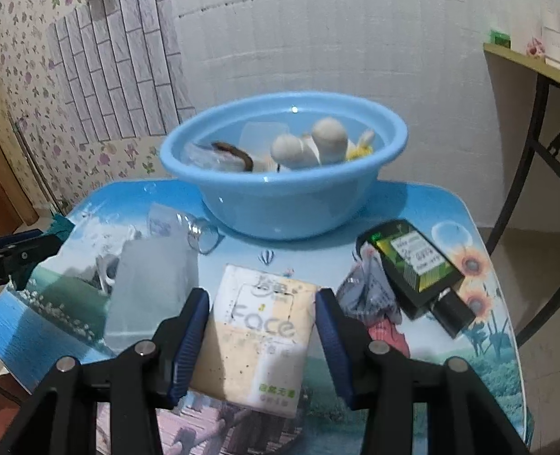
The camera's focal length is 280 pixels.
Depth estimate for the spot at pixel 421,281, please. about 18.8 cm
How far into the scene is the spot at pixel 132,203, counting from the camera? about 36.6 cm
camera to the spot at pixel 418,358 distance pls about 16.4 cm
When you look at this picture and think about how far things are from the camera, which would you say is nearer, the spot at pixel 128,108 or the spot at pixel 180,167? the spot at pixel 180,167
